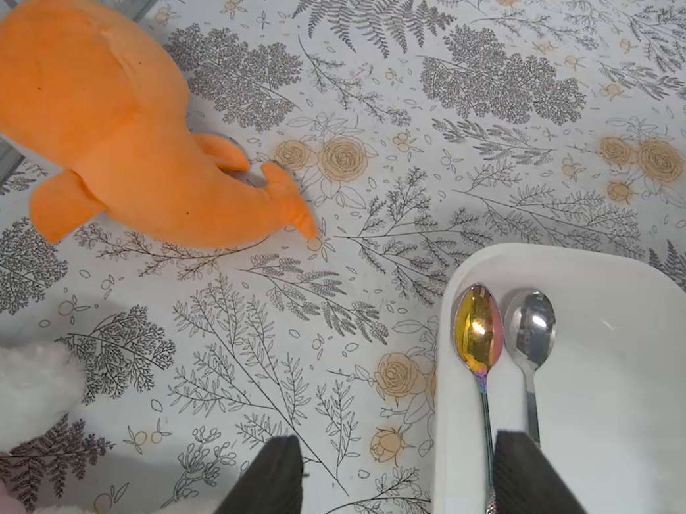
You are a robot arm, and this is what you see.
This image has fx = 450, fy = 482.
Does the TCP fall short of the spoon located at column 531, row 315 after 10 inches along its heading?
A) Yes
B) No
B)
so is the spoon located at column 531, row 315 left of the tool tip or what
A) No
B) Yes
A)
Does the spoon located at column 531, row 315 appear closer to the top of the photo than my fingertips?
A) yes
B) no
A)
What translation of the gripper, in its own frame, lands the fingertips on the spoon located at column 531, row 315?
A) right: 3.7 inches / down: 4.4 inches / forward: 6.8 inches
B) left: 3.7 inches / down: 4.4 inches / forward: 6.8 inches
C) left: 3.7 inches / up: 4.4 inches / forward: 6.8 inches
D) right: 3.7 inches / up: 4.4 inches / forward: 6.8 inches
A)
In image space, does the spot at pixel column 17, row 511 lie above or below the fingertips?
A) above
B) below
B)
